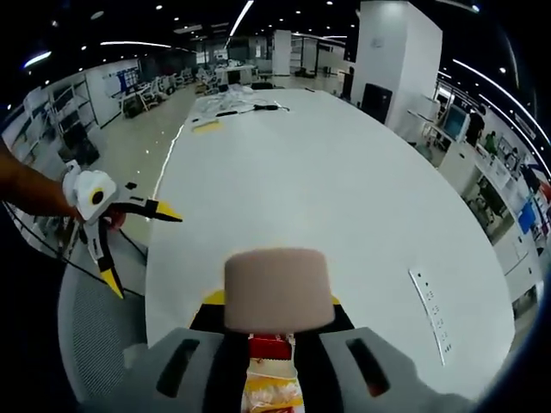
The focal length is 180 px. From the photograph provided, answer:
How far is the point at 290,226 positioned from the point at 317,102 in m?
1.089

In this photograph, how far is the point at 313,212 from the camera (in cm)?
43.7

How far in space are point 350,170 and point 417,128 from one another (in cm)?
292.5

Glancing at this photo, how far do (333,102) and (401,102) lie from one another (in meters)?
1.672

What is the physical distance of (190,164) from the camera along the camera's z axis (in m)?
0.567

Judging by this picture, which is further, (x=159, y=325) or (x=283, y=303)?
(x=159, y=325)

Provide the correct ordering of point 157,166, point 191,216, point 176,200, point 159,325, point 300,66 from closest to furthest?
point 159,325 < point 191,216 < point 176,200 < point 157,166 < point 300,66

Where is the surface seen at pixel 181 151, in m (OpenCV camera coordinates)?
(-0.368, -0.231, 0.635)

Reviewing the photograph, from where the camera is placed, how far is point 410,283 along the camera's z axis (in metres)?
0.301

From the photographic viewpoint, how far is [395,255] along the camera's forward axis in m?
0.350

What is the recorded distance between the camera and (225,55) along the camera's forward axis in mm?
4463

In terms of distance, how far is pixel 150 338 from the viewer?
0.716ft

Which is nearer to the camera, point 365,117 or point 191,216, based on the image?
point 191,216

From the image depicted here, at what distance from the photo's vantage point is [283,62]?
4616 mm

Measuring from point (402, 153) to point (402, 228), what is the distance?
20.07 inches

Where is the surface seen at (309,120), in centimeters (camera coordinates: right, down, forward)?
(18.3, -44.7, 83.6)

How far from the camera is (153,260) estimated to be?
333mm
